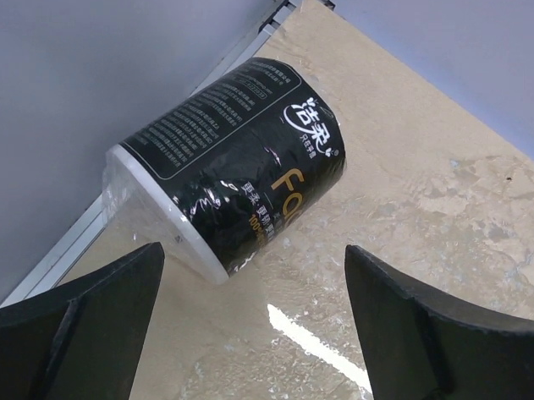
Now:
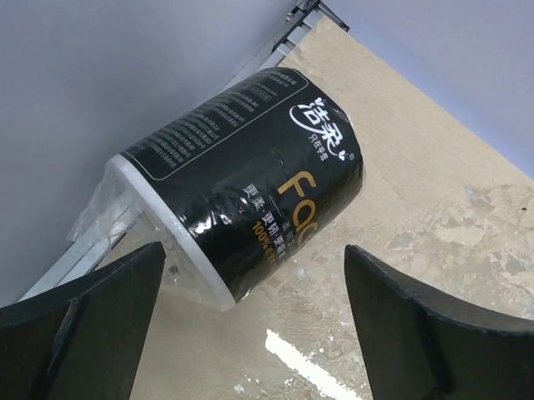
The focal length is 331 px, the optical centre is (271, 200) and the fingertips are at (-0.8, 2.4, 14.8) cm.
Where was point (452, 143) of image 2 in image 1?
[437, 116]
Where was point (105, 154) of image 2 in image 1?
[105, 141]
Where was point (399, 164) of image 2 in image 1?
[383, 138]
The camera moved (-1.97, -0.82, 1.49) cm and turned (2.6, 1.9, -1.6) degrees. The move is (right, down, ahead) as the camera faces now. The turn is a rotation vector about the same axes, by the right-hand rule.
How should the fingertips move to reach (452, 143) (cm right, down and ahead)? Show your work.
Same point in image 1: (437, 116)
Lens distortion: small
With the camera's turn undone = (437, 116) rotated by (-2.6, -1.9, 1.6) degrees = (424, 137)
Shift in x = 424 − 452 = -28 px
Pixels from centre = 424 − 271 = 153 px
Depth = (focal length × move right − pixels from centre × move ahead) ÷ shift = (331 × (-1.97) − 153 × 1.49) ÷ (-28) = (-652.07 − 227.97) ÷ (-28) = -880.04 ÷ (-28) = 31.4 cm
Right of the camera ≈ 17.4 cm
Down from the camera ≈ -5.5 cm
Offset = (right, down, depth) − fingertips = (17.4, -5.5, 31.4) − (-0.8, 2.4, 14.8) = (18.2, -7.9, 16.6) cm
Between the fingers? no
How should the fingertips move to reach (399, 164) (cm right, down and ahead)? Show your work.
Same point in image 1: (383, 138)
Lens distortion: small
With the camera's turn undone = (383, 138) rotated by (-2.6, -1.9, 1.6) degrees = (372, 157)
Shift in x = 372 − 399 = -27 px
Pixels from centre = 372 − 271 = 101 px
Depth = (focal length × move right − pixels from centre × move ahead) ÷ shift = (331 × (-1.97) − 101 × 1.49) ÷ (-27) = (-652.07 − 150.49) ÷ (-27) = -802.56 ÷ (-27) = 29.7 cm
Right of the camera = (x − centre x) × depth ÷ focal length = (399 − 271) × 29.7 ÷ 331 = 11.5 cm
Down from the camera = (y − centre y) × depth ÷ focal length = (164 − 200) × 29.7 ÷ 331 = -3.2 cm
Offset = (right, down, depth) − fingertips = (11.5, -3.2, 29.7) − (-0.8, 2.4, 14.8) = (12.3, -5.6, 14.9) cm
Between the fingers? no
